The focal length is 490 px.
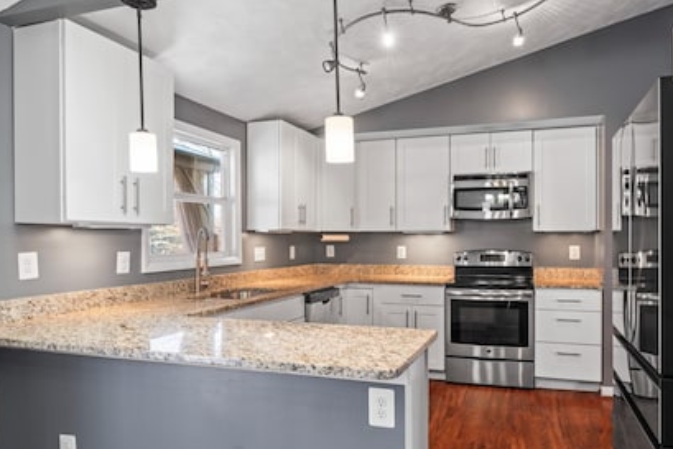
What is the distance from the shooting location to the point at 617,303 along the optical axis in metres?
2.11

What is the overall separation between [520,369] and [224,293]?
98.3 inches

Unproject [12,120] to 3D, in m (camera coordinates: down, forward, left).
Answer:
(-0.48, 2.48, 1.49)

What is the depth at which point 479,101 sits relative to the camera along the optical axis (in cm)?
433

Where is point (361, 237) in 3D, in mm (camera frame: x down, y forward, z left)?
(148, 5232, -286)

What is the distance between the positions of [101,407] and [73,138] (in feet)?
3.92

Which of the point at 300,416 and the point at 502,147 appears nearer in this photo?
the point at 300,416

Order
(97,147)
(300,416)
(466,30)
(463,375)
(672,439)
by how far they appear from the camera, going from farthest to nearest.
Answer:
(463,375)
(466,30)
(97,147)
(300,416)
(672,439)

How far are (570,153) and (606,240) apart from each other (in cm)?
81

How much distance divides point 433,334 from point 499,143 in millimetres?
2953

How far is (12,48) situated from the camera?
2.50 metres

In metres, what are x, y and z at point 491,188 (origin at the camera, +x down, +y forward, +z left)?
(-0.32, 4.34, -1.42)

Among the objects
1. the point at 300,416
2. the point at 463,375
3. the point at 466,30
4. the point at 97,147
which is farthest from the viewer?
the point at 463,375

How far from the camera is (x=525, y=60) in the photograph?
4.17 meters

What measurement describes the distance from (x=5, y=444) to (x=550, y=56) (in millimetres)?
4466

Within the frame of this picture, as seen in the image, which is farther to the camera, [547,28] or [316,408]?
[547,28]

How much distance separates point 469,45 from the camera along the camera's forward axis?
377 centimetres

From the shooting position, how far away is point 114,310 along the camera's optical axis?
278 centimetres

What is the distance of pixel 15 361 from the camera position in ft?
7.62

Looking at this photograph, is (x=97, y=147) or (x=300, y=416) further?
(x=97, y=147)

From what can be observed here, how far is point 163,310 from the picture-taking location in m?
2.79

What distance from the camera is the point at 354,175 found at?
4961 millimetres

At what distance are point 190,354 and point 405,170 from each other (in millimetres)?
3420
